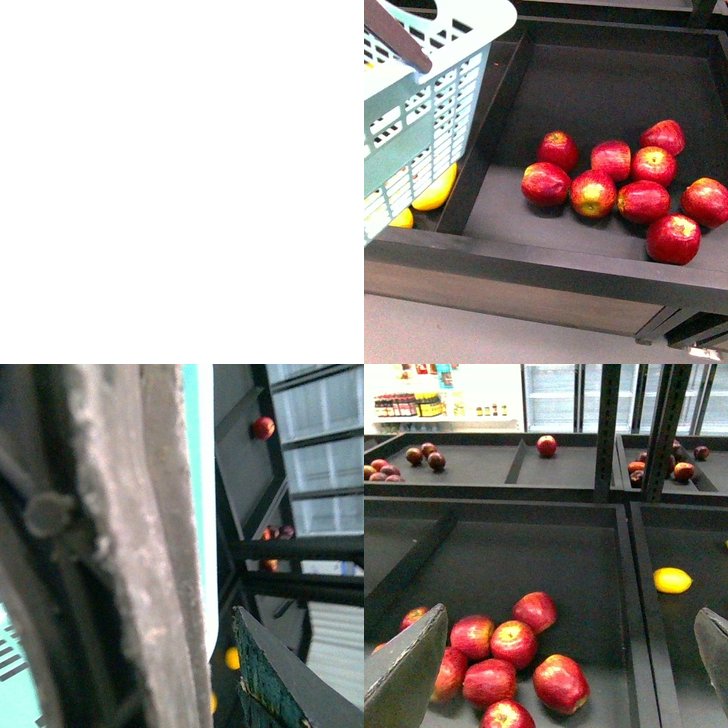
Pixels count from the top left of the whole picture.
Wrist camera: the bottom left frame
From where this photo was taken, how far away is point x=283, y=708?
73 mm

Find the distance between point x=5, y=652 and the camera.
269 mm

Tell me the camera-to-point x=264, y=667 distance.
79 mm

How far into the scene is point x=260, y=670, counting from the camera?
82 mm

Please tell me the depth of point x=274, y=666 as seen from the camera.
74 mm

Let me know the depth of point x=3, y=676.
247 mm

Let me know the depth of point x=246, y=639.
89 mm

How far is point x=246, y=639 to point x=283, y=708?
21 mm

